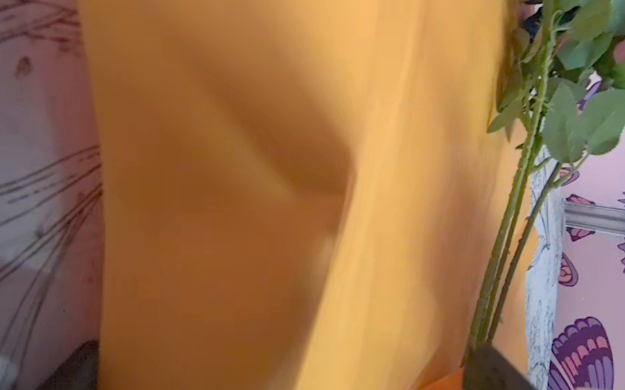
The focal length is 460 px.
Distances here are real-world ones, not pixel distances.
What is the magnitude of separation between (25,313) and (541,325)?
0.76 m

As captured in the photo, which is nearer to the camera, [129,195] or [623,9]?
[129,195]

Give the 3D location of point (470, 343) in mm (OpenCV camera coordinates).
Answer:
(100, 85, 320)

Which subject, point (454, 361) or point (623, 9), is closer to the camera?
point (454, 361)

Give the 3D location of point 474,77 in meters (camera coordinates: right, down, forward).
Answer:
(0.114, -0.080, 0.326)

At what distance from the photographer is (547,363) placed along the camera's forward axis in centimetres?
81.6

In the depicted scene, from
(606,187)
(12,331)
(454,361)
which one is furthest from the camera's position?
(606,187)

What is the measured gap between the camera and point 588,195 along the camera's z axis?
2.937ft

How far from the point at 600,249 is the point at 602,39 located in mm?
646

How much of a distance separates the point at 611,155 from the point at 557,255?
0.18 m

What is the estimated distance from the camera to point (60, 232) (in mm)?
93

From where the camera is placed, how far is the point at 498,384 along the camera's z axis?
0.288ft

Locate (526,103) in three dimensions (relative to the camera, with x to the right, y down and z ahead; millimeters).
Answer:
(174, -72, 380)

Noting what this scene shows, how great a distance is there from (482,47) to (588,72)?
0.12m

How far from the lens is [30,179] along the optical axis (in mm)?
86

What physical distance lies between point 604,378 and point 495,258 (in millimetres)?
658

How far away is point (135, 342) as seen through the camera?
109 mm

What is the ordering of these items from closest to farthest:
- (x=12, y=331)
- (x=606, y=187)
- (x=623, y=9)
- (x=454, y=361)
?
(x=12, y=331), (x=454, y=361), (x=623, y=9), (x=606, y=187)

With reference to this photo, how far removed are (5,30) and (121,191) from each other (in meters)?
0.04

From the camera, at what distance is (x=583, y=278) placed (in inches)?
35.92

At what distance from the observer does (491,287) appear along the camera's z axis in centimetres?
34.9

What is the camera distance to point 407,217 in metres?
0.23

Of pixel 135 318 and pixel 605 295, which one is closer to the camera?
pixel 135 318
